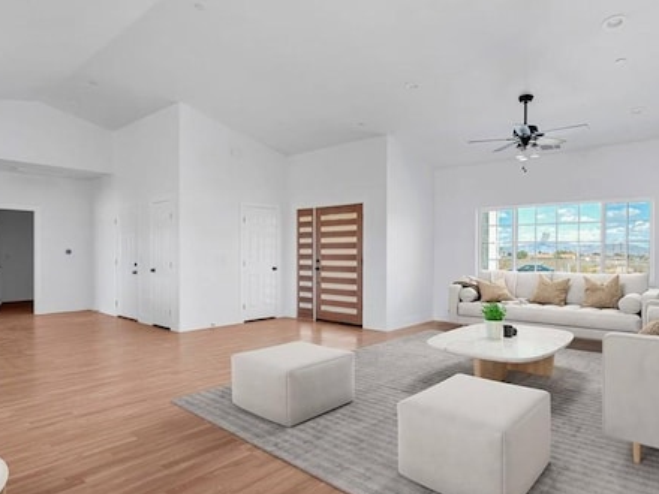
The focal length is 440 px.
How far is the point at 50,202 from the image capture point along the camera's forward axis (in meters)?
8.31

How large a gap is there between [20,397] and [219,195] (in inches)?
166

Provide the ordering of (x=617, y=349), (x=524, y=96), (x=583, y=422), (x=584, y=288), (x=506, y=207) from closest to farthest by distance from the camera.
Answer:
(x=617, y=349), (x=583, y=422), (x=524, y=96), (x=584, y=288), (x=506, y=207)

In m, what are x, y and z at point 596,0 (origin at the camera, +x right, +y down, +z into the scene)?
(2.05, -1.89, 3.52)

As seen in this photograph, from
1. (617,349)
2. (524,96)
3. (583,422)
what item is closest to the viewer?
(617,349)

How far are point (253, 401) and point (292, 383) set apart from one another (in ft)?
1.28

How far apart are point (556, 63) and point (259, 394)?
4106 mm

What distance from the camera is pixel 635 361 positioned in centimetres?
245

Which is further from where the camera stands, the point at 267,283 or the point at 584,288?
the point at 267,283

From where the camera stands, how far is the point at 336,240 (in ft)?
24.0

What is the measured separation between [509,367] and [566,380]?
477 millimetres

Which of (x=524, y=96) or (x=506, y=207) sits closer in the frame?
(x=524, y=96)

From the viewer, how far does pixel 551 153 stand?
6.78 m

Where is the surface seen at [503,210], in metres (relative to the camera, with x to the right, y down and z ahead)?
(2.84, -0.59, 7.36)

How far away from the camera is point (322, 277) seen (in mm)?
7547

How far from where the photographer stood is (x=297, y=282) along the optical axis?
7.95 m

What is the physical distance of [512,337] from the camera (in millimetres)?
4131

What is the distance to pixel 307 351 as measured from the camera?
3.39 meters

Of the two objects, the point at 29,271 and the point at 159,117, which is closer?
the point at 159,117

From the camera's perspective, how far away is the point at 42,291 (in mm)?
8129

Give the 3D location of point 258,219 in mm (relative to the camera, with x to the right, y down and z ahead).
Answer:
(-1254, -473, 7695)

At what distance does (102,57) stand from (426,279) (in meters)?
5.72

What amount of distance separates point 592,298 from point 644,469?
3856mm
